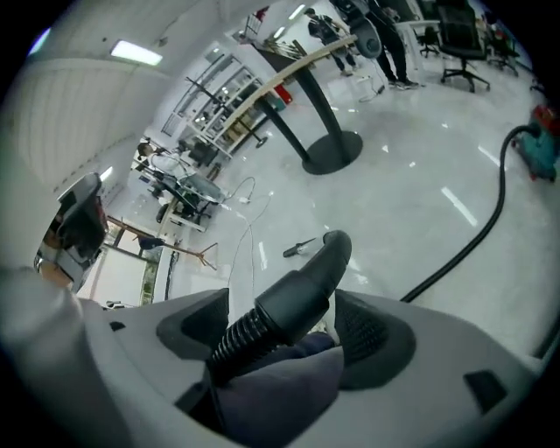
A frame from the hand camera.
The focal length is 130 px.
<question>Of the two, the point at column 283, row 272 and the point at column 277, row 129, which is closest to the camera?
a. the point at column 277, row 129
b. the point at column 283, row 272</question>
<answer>b. the point at column 283, row 272</answer>
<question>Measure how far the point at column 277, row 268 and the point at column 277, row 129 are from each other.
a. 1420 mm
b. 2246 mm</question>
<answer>b. 2246 mm</answer>
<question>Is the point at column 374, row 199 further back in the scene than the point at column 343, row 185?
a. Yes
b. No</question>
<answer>b. No</answer>
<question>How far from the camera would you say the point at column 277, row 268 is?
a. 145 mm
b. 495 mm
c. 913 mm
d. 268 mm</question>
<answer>c. 913 mm</answer>
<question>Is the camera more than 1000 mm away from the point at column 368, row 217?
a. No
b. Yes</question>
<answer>a. No</answer>
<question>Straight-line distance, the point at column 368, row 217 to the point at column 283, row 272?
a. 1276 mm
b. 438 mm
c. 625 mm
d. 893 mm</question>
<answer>c. 625 mm</answer>
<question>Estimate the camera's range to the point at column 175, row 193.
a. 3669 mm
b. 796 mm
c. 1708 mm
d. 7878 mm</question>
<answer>c. 1708 mm</answer>
